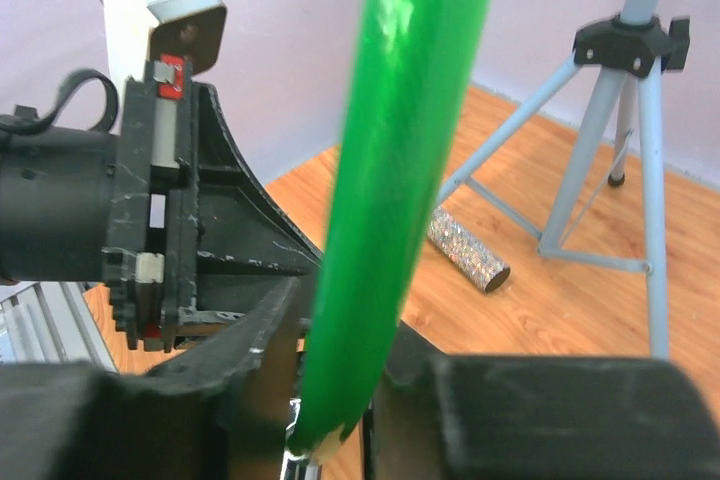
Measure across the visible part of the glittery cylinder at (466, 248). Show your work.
True size: about 3.9 cm
Edge pixels: (453, 262), (477, 238)
Apparent size = sqrt((477 - 453)^2 + (262 - 238)^2) = 34 px
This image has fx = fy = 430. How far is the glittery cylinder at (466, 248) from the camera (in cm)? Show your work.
Distance from the camera = focal length * true size / apparent size = 430 * 3.9 / 34 = 49.3 cm
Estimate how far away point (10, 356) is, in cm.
50.4
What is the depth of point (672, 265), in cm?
48.7
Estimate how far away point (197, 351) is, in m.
0.085
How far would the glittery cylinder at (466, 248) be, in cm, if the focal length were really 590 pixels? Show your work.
Distance from the camera = focal length * true size / apparent size = 590 * 3.9 / 34 = 67.7 cm
